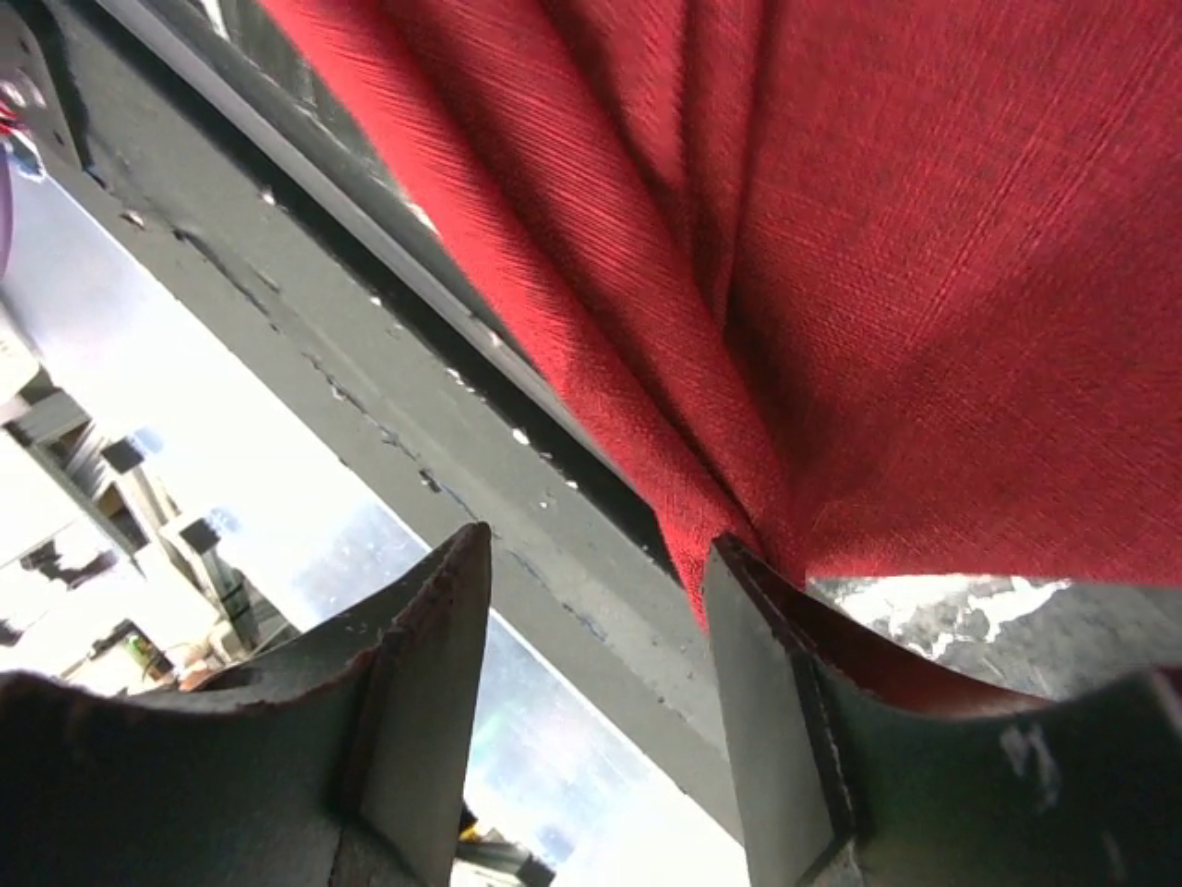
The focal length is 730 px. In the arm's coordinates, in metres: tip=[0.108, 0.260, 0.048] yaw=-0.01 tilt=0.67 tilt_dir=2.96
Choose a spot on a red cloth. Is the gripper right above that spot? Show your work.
Red cloth: pixel (835, 257)
Going straight down, the gripper lands at: (683, 452)
Error right in the image ≈ 0.026 m
Error up in the image ≈ 0.060 m
Image right, in the arm's axes = (cos(yaw), sin(yaw)) = (cos(-0.01), sin(-0.01)) = (1.000, -0.010)
Image up, in the arm's axes = (-sin(yaw), cos(yaw)) = (0.010, 1.000)
Move = error right × image right + error up × image up = 0.026 × (1.000, -0.010) + 0.060 × (0.010, 1.000) = (0.027, 0.060) m
New position = tip + move = (0.108, 0.260) + (0.027, 0.060) = (0.135, 0.320) m
Length of the move = √(0.027² + 0.060²) = 0.066 m
Lined up (within 0.02 m)? 0.066 ≥ 0.02, so no
